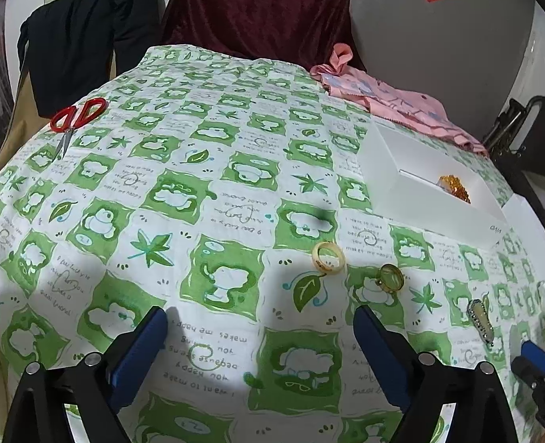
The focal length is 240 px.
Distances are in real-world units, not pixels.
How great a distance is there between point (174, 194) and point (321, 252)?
109 mm

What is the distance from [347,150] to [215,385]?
25.4 centimetres

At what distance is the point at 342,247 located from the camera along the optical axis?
0.531 ft

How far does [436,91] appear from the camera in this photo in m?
0.649

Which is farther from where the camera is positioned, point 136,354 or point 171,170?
point 171,170

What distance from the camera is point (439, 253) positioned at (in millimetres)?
183

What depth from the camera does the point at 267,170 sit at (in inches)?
7.94

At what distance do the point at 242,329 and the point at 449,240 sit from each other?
0.713 feet

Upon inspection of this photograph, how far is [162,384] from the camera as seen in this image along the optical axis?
8.5cm

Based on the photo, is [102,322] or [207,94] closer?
[102,322]

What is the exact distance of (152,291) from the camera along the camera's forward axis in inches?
4.52

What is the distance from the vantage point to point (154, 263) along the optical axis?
0.414 feet

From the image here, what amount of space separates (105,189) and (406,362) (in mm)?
211

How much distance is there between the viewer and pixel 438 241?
19.3 cm

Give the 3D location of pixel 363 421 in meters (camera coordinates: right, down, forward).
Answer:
(0.049, 0.100, 0.087)

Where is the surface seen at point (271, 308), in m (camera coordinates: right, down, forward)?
(0.000, 0.046, 0.124)

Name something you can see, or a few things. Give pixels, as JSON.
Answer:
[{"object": "silver-edged pendant", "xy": [479, 319]}, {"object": "dark red cloth", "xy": [260, 16]}, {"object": "cream ring", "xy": [328, 258]}, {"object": "gold ring", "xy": [392, 278]}]

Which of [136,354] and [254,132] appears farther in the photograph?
[254,132]
